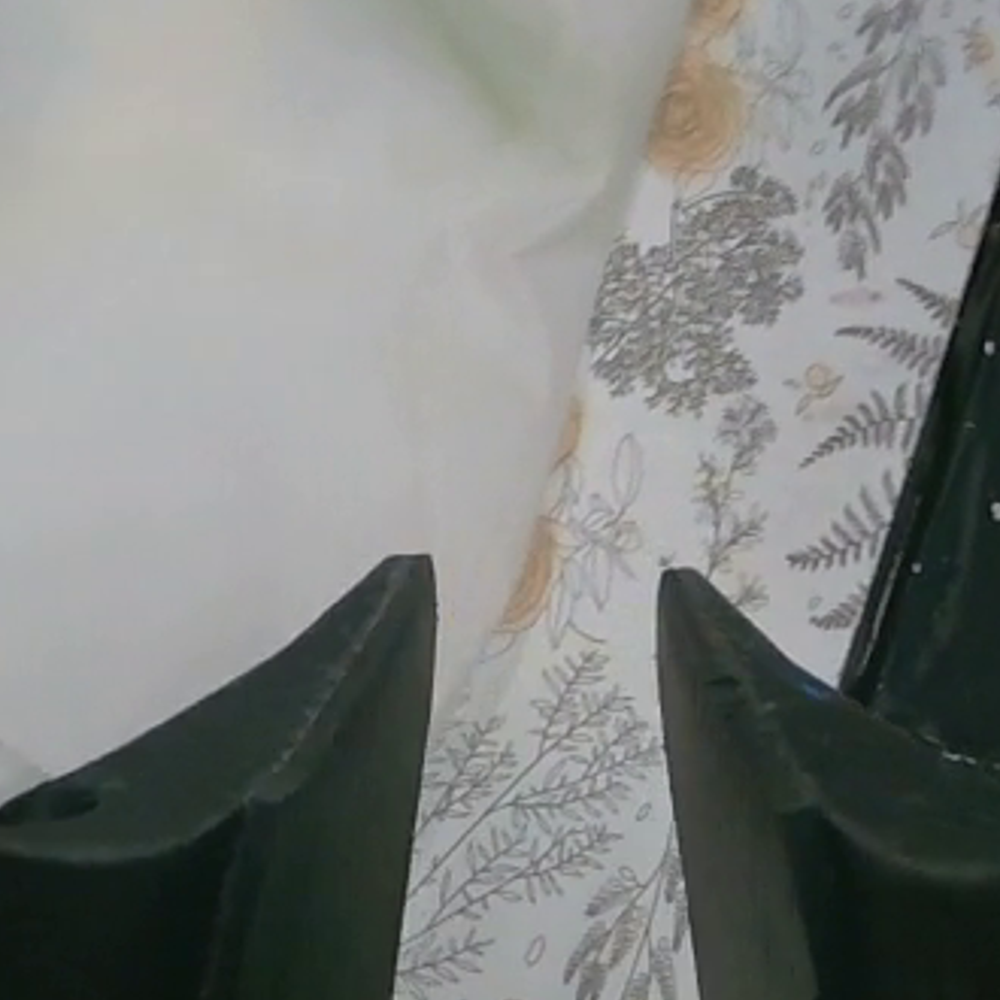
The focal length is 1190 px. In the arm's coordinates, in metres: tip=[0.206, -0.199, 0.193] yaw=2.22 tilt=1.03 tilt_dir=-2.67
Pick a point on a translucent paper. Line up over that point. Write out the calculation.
Translucent paper: at (128, 98)
Spot straight below the gripper: (364, 592)
Error right in the picture ≈ -0.066 m
Error up in the picture ≈ 0.129 m
Picture right, in the arm's axes = (cos(yaw), sin(yaw)) = (cos(2.22), sin(2.22)) = (-0.605, 0.797)
Picture up, in the arm's axes = (-sin(yaw), cos(yaw)) = (-0.797, -0.605)
Move = error right · picture right + error up · picture up = -0.066 · (-0.605, 0.797) + 0.129 · (-0.797, -0.605) = (-0.063, -0.131) m
Target = tip + move = (0.206, -0.199) + (-0.063, -0.131) = (0.143, -0.330) m
Length of the move = √((-0.063)² + (-0.131)²) = 0.145 m
Lined up before moving (within 0.02 m)? 0.145 ≥ 0.02, so no
